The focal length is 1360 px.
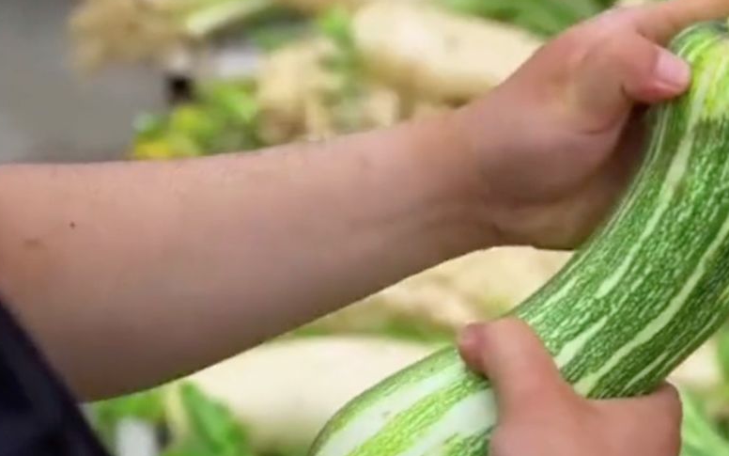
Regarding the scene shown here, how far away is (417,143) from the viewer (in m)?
0.76

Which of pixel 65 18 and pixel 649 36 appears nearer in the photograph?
pixel 649 36

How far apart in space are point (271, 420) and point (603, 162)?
477mm

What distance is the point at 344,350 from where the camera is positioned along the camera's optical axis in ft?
3.67

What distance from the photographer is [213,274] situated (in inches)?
28.9

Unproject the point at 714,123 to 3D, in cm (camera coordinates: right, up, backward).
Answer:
(16, 5, -62)

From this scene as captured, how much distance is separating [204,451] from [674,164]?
567 millimetres

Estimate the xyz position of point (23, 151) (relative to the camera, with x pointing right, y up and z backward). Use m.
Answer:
(-0.33, 0.07, -1.34)

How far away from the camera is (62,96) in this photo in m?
1.38

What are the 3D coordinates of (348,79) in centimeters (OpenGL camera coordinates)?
(-2, 14, -126)

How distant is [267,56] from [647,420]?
0.78m

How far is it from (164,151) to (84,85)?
164 millimetres

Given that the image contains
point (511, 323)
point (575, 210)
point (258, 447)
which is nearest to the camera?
point (511, 323)

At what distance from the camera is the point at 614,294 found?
65 centimetres

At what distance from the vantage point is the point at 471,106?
754 mm

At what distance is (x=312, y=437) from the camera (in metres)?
1.09

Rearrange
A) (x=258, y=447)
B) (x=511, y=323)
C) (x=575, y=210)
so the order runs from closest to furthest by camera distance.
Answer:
(x=511, y=323), (x=575, y=210), (x=258, y=447)

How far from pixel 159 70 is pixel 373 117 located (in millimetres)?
269

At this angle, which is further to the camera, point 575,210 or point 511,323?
point 575,210

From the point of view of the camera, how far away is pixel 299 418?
1103 mm

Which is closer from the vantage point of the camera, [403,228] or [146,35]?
[403,228]

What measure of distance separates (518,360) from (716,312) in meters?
0.11

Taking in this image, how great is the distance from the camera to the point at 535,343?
625mm
